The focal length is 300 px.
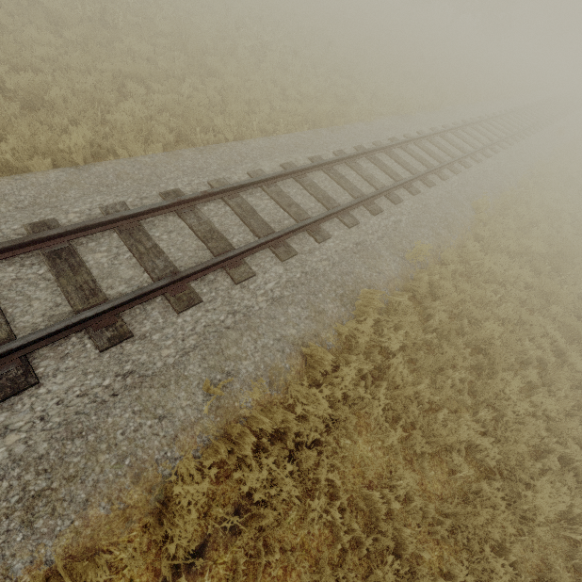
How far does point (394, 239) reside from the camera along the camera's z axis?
24.8 ft

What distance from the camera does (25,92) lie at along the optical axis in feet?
21.9

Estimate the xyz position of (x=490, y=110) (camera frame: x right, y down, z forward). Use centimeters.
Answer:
(1200, -1089, 1828)

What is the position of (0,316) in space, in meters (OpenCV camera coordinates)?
(-3.59, 0.32, 3.68)

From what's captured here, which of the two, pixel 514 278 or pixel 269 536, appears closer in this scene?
pixel 269 536

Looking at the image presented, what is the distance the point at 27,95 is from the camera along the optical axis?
6.73 metres

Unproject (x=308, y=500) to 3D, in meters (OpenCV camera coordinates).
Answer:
(0.24, 2.92, 4.21)

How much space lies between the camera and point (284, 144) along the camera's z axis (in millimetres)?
8703

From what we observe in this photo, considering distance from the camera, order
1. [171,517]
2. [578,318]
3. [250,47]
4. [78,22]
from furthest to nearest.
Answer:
[250,47], [78,22], [578,318], [171,517]

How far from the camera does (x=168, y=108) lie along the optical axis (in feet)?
27.6

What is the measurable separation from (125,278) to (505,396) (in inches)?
298

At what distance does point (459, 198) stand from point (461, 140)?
5.07 metres

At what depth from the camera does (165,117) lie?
25.8 ft

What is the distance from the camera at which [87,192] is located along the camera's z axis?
5494 millimetres

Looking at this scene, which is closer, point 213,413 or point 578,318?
point 213,413

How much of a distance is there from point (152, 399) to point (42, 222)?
10.8 ft

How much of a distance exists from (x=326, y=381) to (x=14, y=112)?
8651mm

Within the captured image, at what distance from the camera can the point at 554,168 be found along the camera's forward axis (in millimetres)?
15323

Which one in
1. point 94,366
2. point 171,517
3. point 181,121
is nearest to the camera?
point 171,517

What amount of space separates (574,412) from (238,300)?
7.17 m

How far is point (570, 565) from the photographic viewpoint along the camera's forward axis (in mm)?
4630

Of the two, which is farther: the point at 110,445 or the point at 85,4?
the point at 85,4
